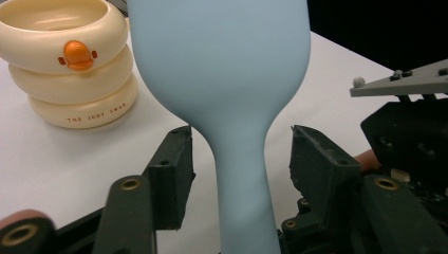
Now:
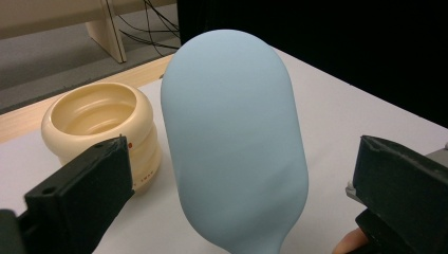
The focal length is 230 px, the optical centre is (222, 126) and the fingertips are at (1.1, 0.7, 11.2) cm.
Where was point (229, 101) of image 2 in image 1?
out of view
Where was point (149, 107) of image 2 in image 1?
[124, 23]
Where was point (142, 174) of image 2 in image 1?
[111, 103]
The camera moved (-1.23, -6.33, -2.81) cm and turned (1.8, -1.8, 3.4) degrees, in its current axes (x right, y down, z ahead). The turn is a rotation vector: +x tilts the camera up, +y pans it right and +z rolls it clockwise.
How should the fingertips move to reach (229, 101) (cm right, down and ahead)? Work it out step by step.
Match in image 1: out of view, so can't triangulate
Depth by eye ≈ 11.2 cm
Right of the camera = (x − centre x) × depth ÷ focal length = (229 − 222) × 11.2 ÷ 230 = 0.3 cm
Down from the camera = (y − centre y) × depth ÷ focal length = (101 − 126) × 11.2 ÷ 230 = -1.2 cm
Offset = (right, down, depth) − fingertips = (0.3, -1.2, 11.2) − (1.1, 0.7, 11.2) = (-0.8, -1.9, 0.0) cm
Between the fingers? maybe
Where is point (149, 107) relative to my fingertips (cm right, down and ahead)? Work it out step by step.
Match in image 1: (124, 23)
Lens distortion: small
Corrected for the turn = (124, 23) rotated by (-1.8, 1.8, -3.4) degrees = (128, 38)
Parallax in y = 38 − 107 = -69 px
Pixels from centre = 38 − 126 = -88 px
Depth = (focal length × move down − pixels from centre × move ahead) ÷ parallax = (230 × (-6.33) − (-88) × (-2.81)) ÷ (-69) = (-1455.9 − 247.28) ÷ (-69) = -1703.18 ÷ (-69) = 24.7 cm
Right of the camera = (x − centre x) × depth ÷ focal length = (149 − 222) × 24.7 ÷ 230 = -7.8 cm
Down from the camera = (y − centre y) × depth ÷ focal length = (107 − 126) × 24.7 ÷ 230 = -2.0 cm
Offset = (right, down, depth) − fingertips = (-7.8, -2.0, 24.7) − (1.1, 0.7, 11.2) = (-8.9, -2.7, 13.5) cm
Between the fingers? no
